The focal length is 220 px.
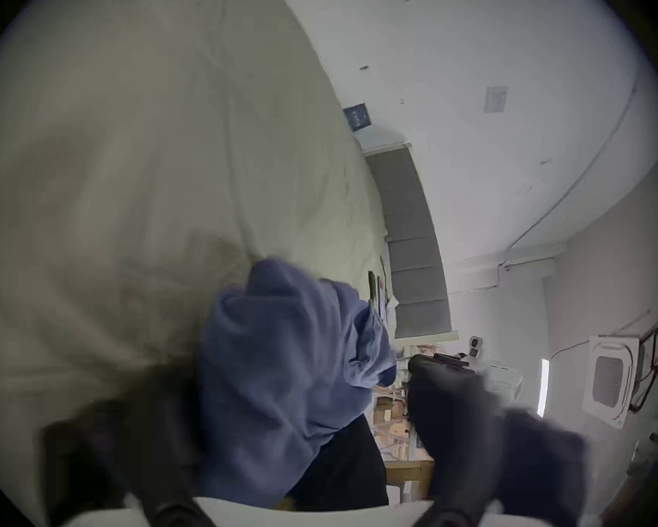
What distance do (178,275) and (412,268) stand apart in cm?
107.2

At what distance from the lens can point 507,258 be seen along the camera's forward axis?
3.27 meters

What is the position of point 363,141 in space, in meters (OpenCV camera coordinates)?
(0.236, -0.793, 1.287)

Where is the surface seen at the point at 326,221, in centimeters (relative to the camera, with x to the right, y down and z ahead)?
(-0.3, -5.9, 30.6)

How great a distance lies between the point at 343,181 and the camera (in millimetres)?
469

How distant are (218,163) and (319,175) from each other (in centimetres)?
21.0

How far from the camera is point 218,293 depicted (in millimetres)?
102

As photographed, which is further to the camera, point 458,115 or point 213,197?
point 458,115

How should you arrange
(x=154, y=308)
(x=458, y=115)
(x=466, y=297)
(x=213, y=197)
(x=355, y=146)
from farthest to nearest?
(x=466, y=297)
(x=458, y=115)
(x=355, y=146)
(x=213, y=197)
(x=154, y=308)

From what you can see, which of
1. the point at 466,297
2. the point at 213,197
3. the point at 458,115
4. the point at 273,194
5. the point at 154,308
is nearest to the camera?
the point at 154,308

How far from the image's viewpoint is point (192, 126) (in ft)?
0.30

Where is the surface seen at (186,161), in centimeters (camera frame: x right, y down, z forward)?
(-7.1, -5.2, 8.8)

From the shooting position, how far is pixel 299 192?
0.742ft

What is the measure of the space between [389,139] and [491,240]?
9.413ft

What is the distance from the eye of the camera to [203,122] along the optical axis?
0.10 metres

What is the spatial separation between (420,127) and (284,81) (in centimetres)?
129.5

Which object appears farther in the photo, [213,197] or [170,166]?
[213,197]

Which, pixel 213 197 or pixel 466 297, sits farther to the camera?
pixel 466 297

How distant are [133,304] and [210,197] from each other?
0.227ft

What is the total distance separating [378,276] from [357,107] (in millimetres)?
940

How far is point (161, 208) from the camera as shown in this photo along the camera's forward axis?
2.91 inches

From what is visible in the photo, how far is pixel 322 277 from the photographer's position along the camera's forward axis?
258 millimetres

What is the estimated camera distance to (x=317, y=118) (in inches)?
13.88
